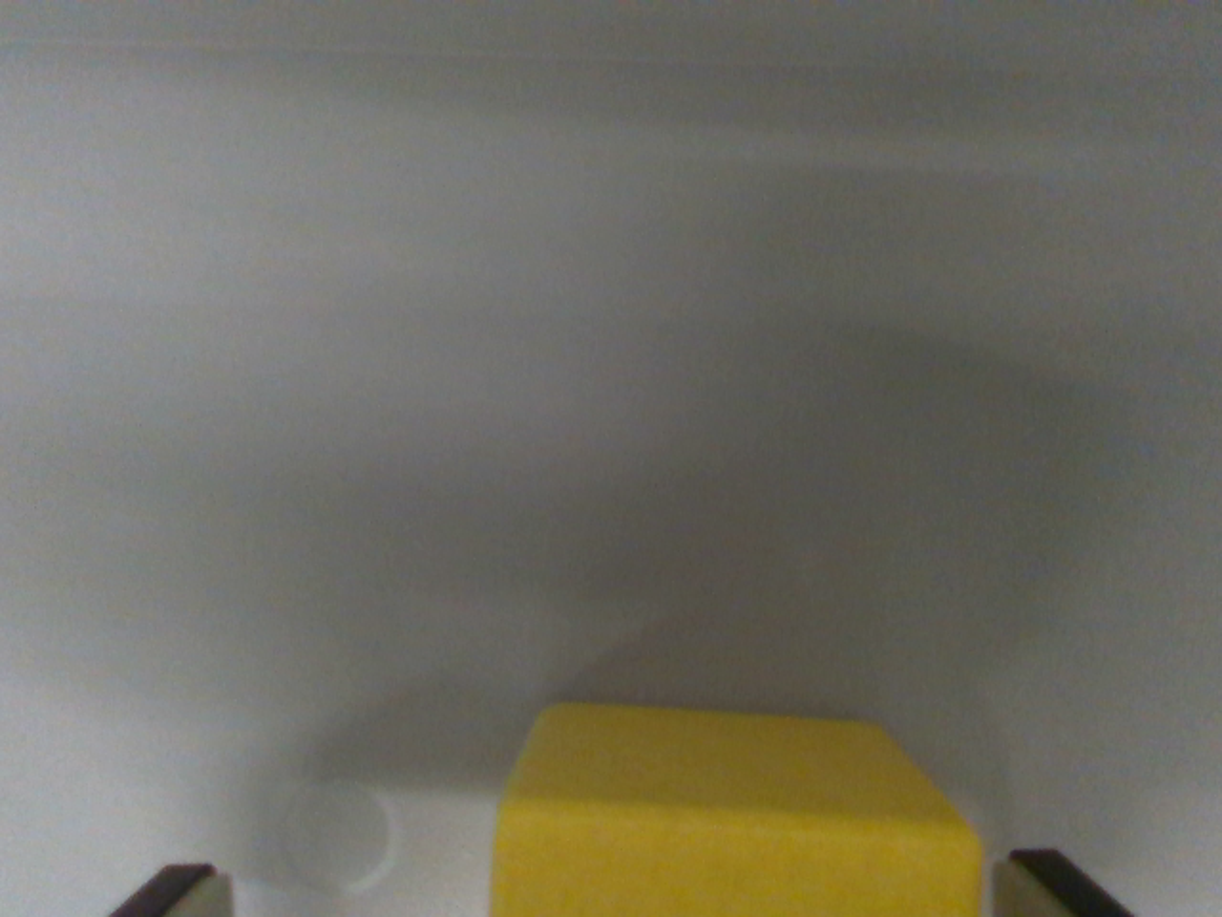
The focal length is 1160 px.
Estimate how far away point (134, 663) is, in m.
0.15
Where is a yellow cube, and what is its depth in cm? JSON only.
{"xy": [736, 812], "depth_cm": 11.1}
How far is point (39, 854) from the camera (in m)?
0.15
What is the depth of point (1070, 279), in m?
0.15
